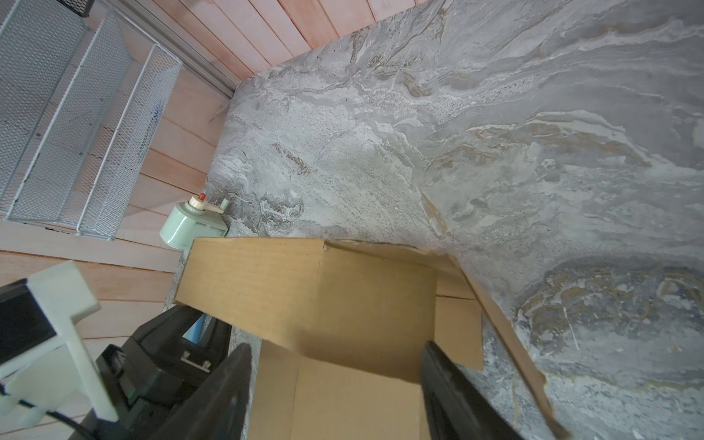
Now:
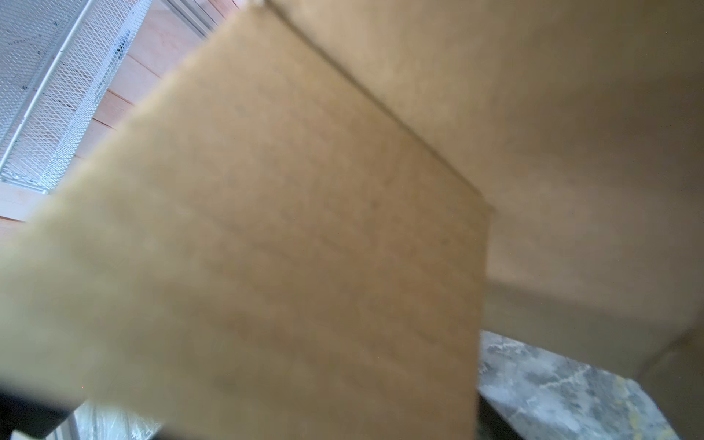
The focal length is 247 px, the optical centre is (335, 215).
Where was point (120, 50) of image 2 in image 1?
[155, 115]
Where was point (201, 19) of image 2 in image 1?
[212, 73]
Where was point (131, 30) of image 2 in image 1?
[162, 99]
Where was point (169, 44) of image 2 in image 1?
[186, 97]
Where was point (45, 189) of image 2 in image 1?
[108, 237]
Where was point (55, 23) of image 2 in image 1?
[101, 97]
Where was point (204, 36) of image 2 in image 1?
[214, 86]
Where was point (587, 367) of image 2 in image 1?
[490, 337]
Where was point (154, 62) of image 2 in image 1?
[175, 114]
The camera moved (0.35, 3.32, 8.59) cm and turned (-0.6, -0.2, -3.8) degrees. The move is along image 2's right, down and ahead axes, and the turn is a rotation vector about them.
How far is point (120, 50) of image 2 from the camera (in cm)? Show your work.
In image 1: (155, 115)
Lens distortion: small, but non-square pixels can throw off triangulation
Depth by eye ≈ 36.5 cm
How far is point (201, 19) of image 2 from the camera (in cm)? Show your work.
In image 1: (212, 73)
Lens distortion: small, but non-square pixels can throw off triangulation
Depth by eye ≈ 51.4 cm
